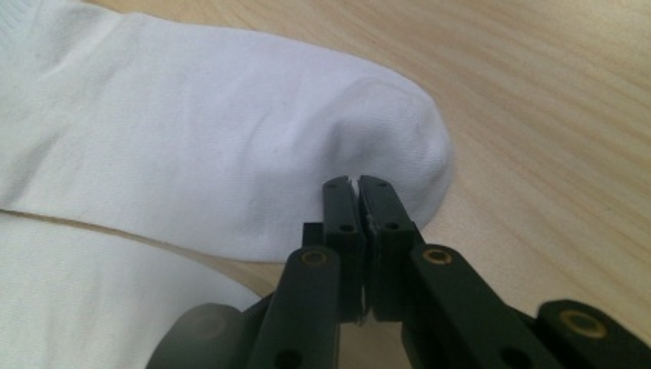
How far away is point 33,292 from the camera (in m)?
0.116

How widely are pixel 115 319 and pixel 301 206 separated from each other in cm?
7.8

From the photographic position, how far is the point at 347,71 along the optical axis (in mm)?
122

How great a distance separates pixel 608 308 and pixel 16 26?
24.0 centimetres

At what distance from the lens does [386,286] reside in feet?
0.250

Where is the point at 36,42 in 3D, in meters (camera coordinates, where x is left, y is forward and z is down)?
(0.115, 0.132, -0.056)

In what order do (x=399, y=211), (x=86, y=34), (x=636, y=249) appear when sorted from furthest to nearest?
(x=86, y=34) > (x=636, y=249) > (x=399, y=211)

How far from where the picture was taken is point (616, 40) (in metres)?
0.119

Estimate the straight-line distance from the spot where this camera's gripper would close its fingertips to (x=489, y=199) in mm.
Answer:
47

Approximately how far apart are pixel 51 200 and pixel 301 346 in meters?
0.122

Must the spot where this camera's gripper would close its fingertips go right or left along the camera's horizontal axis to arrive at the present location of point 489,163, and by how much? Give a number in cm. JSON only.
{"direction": "right", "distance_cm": 4.8}

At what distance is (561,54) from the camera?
0.392ft

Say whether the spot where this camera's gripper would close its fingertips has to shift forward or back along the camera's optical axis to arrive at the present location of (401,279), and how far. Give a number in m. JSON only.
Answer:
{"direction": "back", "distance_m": 0.036}

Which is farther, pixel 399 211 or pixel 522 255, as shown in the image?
pixel 522 255

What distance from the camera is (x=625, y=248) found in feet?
0.356

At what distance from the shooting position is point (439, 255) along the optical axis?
2.85 inches

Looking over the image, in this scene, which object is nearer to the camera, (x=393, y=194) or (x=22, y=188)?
(x=393, y=194)

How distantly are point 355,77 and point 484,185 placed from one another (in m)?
0.058

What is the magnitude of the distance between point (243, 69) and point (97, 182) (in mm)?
68

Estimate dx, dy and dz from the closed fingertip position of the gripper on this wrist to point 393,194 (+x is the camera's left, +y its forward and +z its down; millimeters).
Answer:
(-10, -23, -4)

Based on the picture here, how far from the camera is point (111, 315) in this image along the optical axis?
0.373 feet

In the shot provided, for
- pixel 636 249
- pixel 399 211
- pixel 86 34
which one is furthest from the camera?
pixel 86 34

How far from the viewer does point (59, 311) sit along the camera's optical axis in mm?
114

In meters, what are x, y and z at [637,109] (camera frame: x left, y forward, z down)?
(-0.108, 0.115, -0.026)

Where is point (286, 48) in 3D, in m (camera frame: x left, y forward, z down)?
(0.015, 0.126, -0.051)

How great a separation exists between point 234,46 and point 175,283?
8.9 cm
